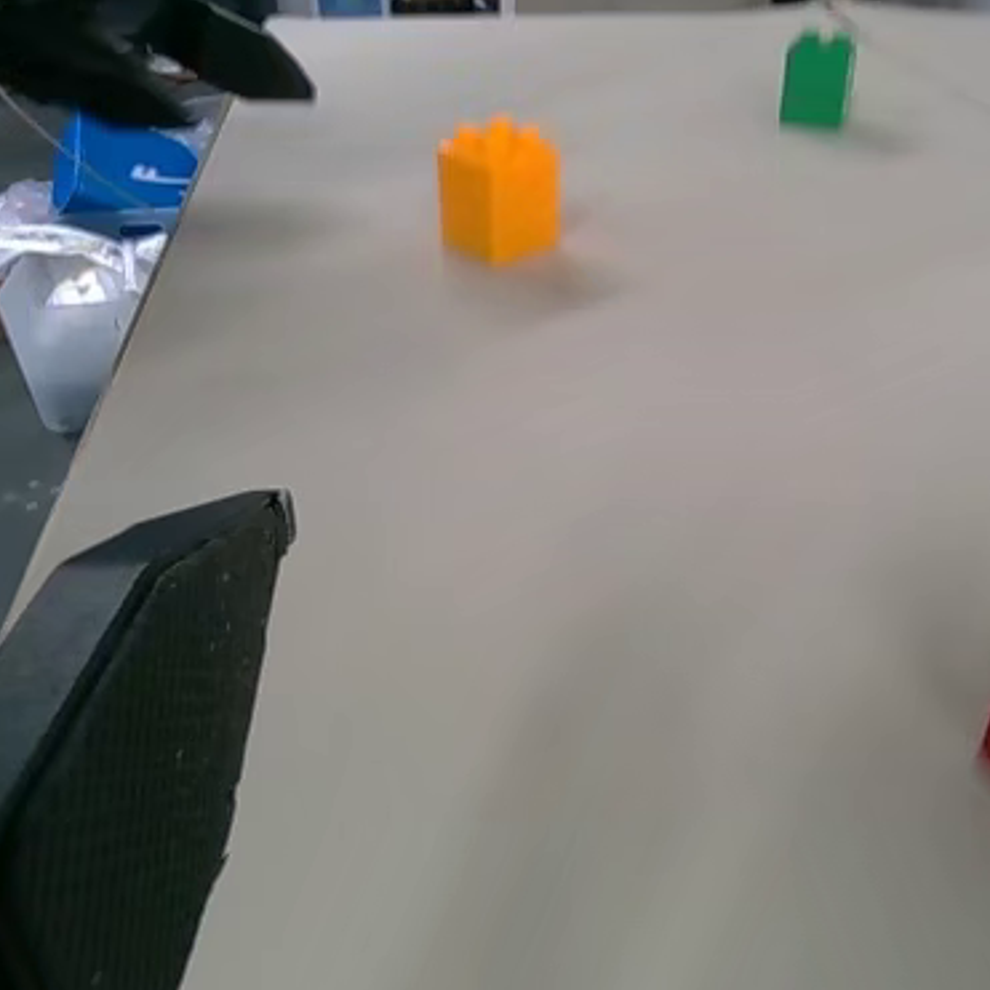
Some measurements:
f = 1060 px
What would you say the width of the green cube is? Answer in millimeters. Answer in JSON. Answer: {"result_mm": 33}
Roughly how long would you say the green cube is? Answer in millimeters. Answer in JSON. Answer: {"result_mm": 46}
